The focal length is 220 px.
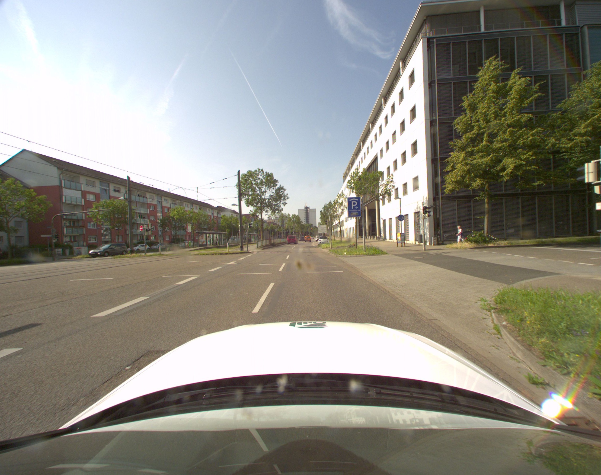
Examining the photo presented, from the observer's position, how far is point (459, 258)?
38.1ft

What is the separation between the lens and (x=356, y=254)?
16.5 m

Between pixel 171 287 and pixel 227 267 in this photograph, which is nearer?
pixel 171 287

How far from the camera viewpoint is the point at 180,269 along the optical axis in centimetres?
1133

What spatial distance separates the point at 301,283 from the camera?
734cm

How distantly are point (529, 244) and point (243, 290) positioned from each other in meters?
19.0

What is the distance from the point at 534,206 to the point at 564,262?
14927 millimetres

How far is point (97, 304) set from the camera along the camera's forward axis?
5.36 m

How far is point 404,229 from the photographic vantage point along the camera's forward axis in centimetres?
2573

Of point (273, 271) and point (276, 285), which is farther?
point (273, 271)

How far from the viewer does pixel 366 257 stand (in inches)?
594

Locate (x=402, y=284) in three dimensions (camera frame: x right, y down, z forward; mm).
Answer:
(3017, 1476, 6935)

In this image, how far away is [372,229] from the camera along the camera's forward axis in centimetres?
6301

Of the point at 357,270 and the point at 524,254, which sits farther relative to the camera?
the point at 524,254

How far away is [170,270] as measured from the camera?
442 inches

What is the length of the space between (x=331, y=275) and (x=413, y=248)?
461 inches

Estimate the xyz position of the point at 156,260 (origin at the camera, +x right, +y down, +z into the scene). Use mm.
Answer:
(-11082, 1767, 16801)

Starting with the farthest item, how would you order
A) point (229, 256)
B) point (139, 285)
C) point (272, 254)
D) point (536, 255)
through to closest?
point (272, 254)
point (229, 256)
point (536, 255)
point (139, 285)

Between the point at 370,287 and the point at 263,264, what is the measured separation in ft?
25.4

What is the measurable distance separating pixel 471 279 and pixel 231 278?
8.15m

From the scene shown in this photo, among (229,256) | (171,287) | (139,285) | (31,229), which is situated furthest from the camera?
(31,229)

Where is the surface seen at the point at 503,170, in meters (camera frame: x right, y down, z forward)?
(12.90, -4.22, 14.61)

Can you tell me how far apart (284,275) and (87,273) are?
9446 millimetres
